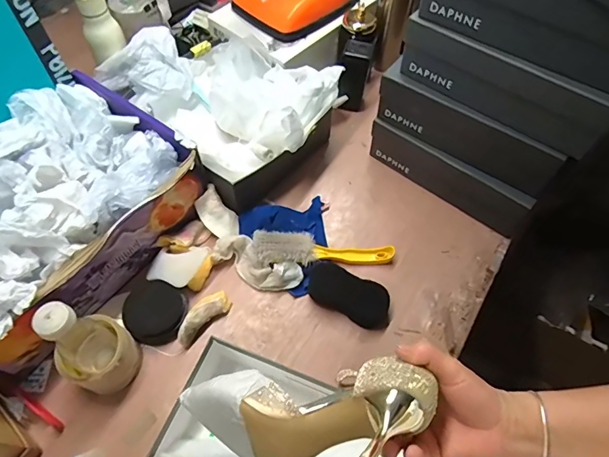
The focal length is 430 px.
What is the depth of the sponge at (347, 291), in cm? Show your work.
Opposite edges: (305, 273), (389, 315)
Real span across the view ≈ 14.6 cm
Span in the image = √((389 − 305)² + (315 − 273)²) = 94 px
Depth = focal length × real span / span in the image = 430 × 14.6 / 94 = 66.8 cm
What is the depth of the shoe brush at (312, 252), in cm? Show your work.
Opposite edges: (252, 246), (395, 252)
Real span across the view ≈ 23.6 cm
Span in the image = √((395 − 252)² + (252 − 246)²) = 143 px
Depth = focal length × real span / span in the image = 430 × 23.6 / 143 = 71.0 cm
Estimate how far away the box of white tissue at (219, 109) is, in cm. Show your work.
Opposite edges: (142, 29), (290, 169)
Real span across the view ≈ 38.1 cm
Span in the image = √((290 − 142)² + (169 − 29)²) = 204 px
Depth = focal length × real span / span in the image = 430 × 38.1 / 204 = 80.3 cm
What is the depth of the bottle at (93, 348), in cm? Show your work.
Opposite edges: (31, 323), (139, 369)
Real span across the view ≈ 15.2 cm
Span in the image = √((139 − 31)² + (369 − 323)²) = 117 px
Depth = focal length × real span / span in the image = 430 × 15.2 / 117 = 55.9 cm
